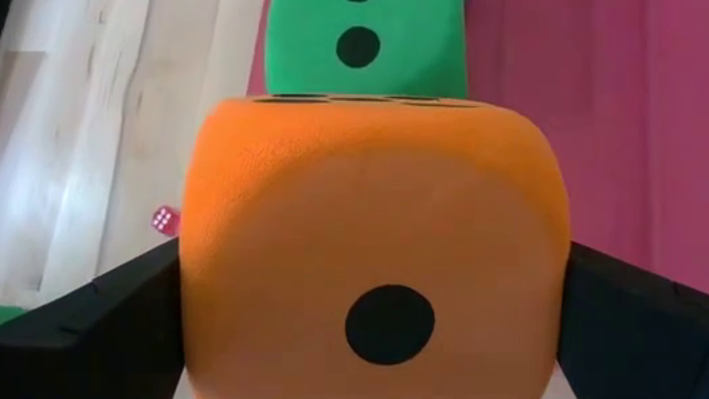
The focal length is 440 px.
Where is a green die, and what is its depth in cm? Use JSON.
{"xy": [365, 31], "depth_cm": 16.0}
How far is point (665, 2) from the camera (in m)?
0.214
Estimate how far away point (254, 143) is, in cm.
7.8
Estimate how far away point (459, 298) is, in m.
0.081
